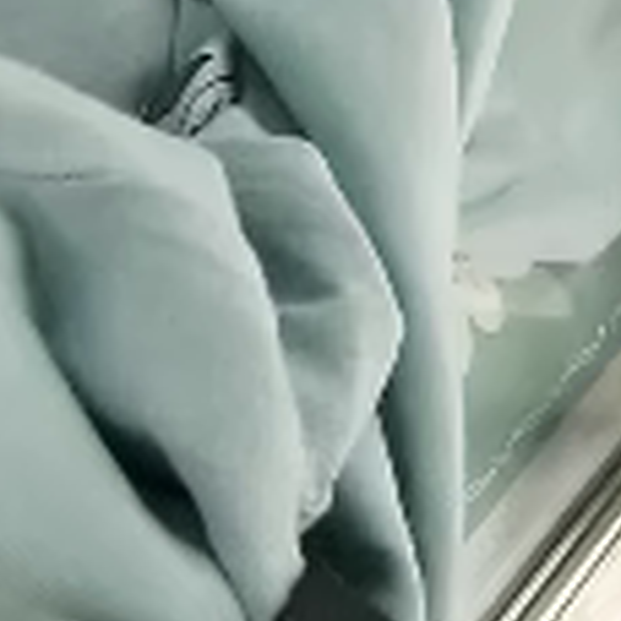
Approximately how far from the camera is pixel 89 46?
0.28m

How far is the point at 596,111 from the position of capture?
0.44m

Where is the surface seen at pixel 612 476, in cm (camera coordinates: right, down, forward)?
(12.3, 6.8, 53.4)

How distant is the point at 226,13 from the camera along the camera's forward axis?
0.928 feet

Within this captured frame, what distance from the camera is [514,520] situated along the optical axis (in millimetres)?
487

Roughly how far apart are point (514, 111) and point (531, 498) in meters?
0.16

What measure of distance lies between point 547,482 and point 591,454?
0.096 ft

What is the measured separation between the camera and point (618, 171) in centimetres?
45.3

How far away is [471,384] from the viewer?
0.43 m

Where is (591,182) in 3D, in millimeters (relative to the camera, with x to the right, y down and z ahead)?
(94, -43, 445)

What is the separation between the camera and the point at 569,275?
1.515 ft

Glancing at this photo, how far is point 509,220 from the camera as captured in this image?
0.42 m

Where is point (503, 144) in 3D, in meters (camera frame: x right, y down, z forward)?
(0.059, -0.050, 0.405)

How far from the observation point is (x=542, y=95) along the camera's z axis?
411 mm
